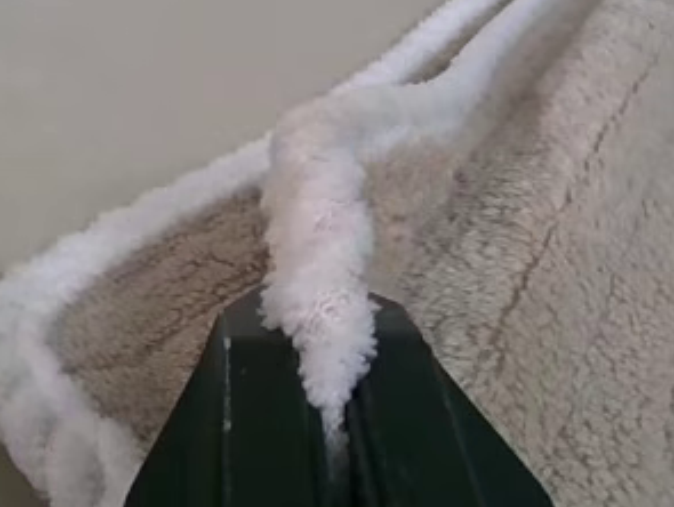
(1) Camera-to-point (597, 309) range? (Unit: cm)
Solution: Maybe 13.7 cm.
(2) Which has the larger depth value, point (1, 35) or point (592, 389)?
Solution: Point (1, 35) is farther.
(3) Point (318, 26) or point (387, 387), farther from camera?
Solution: Point (318, 26) is further away.
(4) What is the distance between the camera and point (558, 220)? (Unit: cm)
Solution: The camera is 14.1 cm from point (558, 220).
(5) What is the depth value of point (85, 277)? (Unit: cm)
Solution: Around 11.7 cm.
